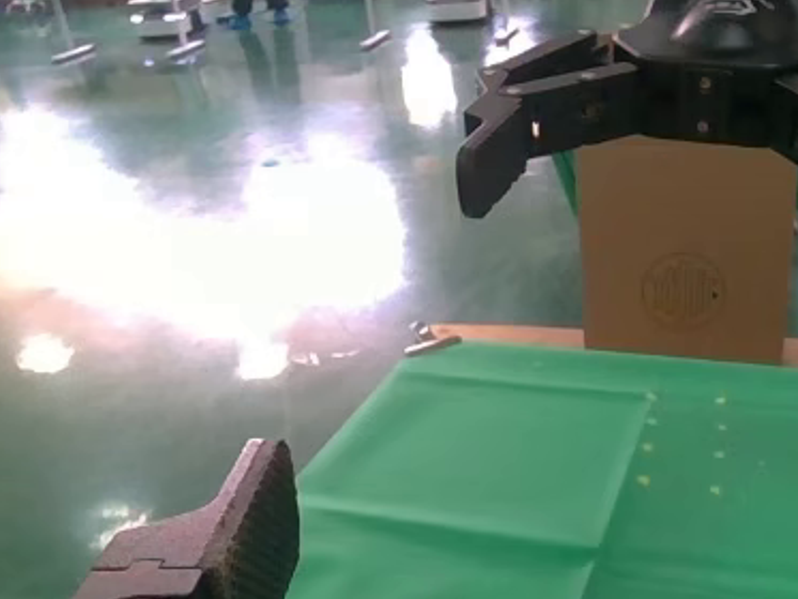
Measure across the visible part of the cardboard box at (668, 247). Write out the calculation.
Physical size ≈ 38.1 cm
Opposite edges: (580, 240), (793, 258)
Size in the image = √((793 - 580)² + (258 - 240)²) = 214 px
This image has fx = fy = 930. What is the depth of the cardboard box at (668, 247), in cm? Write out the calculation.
Distance = focal length · physical size / size in the image = 930 · 38.1 / 214 = 165.6 cm
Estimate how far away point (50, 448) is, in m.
2.20
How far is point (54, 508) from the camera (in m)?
2.02
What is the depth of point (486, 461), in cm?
93.2
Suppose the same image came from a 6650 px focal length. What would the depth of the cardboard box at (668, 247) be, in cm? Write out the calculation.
Distance = focal length · physical size / size in the image = 6650 · 38.1 / 214 = 1183.9 cm
